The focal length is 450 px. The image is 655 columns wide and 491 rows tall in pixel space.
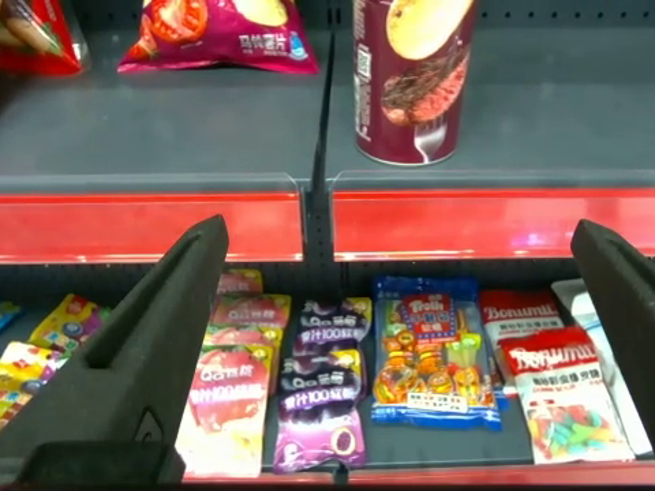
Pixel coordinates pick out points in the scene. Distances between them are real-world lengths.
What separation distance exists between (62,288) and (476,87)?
0.70m

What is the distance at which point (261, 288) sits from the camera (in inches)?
28.73

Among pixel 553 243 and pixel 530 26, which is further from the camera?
pixel 530 26

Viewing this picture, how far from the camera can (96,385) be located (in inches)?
3.00

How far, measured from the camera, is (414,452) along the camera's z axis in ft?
1.74

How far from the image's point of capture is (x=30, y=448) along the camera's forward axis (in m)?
0.07

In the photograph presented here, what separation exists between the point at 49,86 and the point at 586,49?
474mm

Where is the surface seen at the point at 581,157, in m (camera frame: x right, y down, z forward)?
(0.151, -0.052, 0.250)

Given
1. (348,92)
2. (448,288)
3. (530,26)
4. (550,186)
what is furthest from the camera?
(448,288)

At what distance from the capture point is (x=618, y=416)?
522 mm

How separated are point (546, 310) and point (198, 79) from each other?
563 millimetres

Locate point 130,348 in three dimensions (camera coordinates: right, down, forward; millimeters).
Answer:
(-36, 19, 84)

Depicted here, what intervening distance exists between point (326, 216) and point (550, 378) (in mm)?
454

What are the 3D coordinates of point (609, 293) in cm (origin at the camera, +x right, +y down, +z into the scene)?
(6.7, 1.2, 10.0)

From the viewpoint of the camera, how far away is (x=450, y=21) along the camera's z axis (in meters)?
0.21

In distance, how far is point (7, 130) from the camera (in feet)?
1.06

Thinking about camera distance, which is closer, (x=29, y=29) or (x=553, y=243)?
(x=553, y=243)

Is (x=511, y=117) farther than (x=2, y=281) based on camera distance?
No

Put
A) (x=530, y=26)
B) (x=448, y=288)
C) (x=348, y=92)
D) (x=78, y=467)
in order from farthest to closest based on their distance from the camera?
(x=448, y=288)
(x=530, y=26)
(x=348, y=92)
(x=78, y=467)

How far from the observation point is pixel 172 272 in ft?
0.34

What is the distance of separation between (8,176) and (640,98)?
42.2 centimetres

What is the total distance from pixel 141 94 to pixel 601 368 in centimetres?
61.0

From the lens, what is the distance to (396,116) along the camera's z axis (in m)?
0.24
